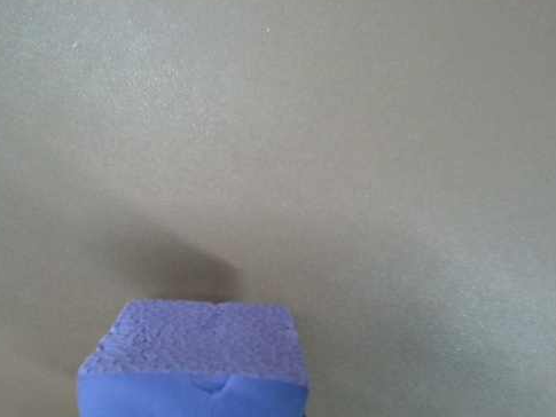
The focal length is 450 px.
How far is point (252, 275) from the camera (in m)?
0.194
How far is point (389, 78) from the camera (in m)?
0.180
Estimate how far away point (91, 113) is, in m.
0.183
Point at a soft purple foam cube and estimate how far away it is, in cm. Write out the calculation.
Location: (193, 388)
Endpoints: (79, 408), (304, 408)
Size in the image = 304 - 79 = 225 px
True size ≈ 5.9 cm
Depth = focal length * true size / size in the image = 450 * 5.9 / 225 = 11.8 cm
